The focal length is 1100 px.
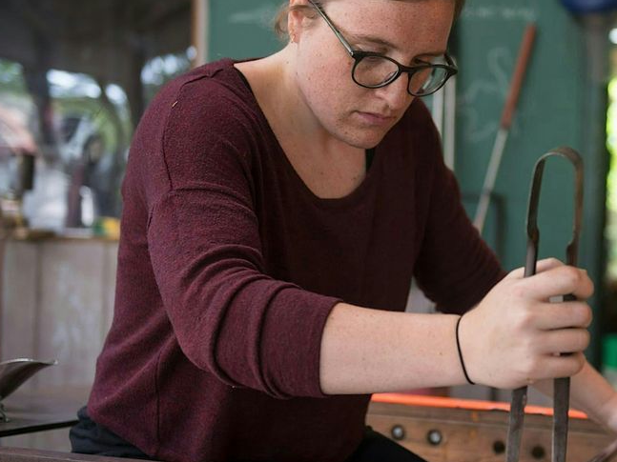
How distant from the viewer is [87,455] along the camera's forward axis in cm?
145

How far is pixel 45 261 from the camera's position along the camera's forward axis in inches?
172

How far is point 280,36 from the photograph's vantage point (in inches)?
69.3

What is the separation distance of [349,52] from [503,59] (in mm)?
2794

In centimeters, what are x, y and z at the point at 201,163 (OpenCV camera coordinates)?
(-13, -8, 139)

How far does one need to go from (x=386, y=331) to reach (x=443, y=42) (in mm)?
476

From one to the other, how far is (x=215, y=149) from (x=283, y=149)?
0.57ft

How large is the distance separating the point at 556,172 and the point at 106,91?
1.86m

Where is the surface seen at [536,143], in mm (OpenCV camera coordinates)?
(864, -334, 4116)

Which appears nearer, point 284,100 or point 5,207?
point 284,100

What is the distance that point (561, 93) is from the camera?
410 cm

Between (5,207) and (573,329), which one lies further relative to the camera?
(5,207)

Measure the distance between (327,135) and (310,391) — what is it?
54 cm

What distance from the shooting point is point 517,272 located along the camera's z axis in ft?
3.83

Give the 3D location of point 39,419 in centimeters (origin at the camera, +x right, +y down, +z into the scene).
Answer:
(-45, 32, 190)

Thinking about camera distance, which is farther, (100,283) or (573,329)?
(100,283)

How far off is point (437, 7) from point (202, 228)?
431 millimetres

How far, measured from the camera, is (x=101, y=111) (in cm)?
458

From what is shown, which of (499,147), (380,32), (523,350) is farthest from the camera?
(499,147)

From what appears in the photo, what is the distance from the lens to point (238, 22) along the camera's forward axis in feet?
13.9

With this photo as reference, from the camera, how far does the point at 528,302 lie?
108 centimetres

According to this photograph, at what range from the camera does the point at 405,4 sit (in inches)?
55.6

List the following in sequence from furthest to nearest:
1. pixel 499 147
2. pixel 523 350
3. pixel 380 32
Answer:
pixel 499 147 > pixel 380 32 > pixel 523 350
